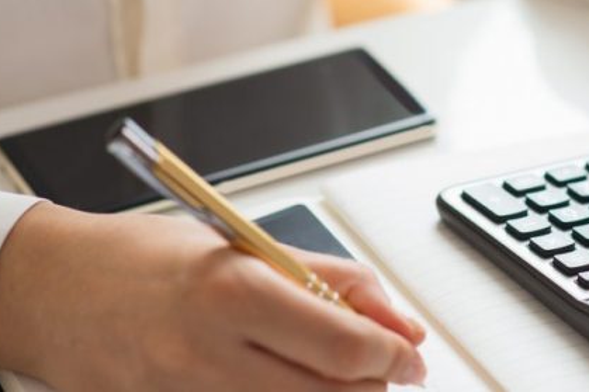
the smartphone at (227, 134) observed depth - 80 cm
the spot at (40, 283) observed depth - 67 cm
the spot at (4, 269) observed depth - 68 cm
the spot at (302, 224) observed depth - 73 cm
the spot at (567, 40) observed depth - 89 cm
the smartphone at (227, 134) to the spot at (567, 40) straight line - 16 cm
